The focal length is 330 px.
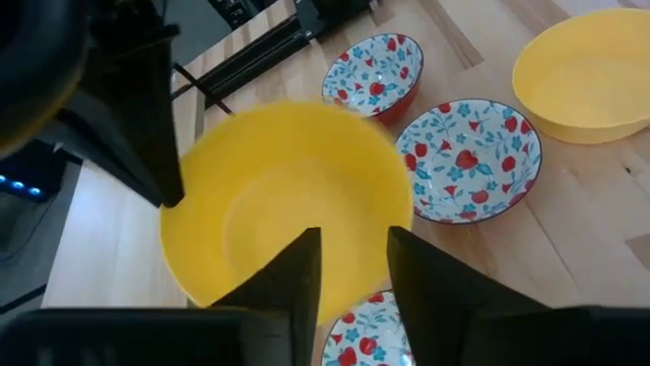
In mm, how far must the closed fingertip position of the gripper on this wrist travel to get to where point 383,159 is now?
54

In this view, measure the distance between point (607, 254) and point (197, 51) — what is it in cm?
293.4

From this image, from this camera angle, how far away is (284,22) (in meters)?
0.58

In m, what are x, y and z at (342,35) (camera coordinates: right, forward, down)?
(0.024, 0.514, -0.237)

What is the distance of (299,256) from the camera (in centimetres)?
8.1

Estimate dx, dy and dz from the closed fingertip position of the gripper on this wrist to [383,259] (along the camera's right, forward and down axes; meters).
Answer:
(0.014, 0.032, 0.013)

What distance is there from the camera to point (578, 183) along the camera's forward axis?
0.898ft

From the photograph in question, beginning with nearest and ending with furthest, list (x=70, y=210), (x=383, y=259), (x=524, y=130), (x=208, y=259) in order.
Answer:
(x=383, y=259) < (x=208, y=259) < (x=524, y=130) < (x=70, y=210)

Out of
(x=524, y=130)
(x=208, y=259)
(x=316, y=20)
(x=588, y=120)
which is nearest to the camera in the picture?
(x=208, y=259)

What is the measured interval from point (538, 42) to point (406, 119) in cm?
14.4

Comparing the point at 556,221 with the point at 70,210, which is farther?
the point at 70,210

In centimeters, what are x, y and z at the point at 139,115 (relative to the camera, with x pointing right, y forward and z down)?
(-8.1, 14.1, -3.1)

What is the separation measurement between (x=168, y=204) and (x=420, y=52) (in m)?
0.30

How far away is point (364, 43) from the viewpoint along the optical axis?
1.302 ft

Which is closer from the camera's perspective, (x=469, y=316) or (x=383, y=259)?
(x=469, y=316)

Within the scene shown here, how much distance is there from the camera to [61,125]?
5.12 inches

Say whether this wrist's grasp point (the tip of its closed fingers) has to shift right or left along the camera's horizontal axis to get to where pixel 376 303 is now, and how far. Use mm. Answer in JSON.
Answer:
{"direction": "right", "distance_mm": 29}

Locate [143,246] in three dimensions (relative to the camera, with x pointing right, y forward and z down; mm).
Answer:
(-155, 277, 51)

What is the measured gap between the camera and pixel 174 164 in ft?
0.52

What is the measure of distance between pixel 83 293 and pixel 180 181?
0.22 m

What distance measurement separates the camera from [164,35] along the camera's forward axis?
5.25 inches

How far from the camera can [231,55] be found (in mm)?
653

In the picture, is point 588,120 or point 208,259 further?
point 588,120

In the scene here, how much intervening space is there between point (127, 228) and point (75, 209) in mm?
118

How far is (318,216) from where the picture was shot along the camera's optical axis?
0.17 meters

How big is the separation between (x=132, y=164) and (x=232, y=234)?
0.06 m

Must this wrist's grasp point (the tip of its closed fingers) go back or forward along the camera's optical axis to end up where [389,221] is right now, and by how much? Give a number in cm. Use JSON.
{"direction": "forward", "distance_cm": 3.6}
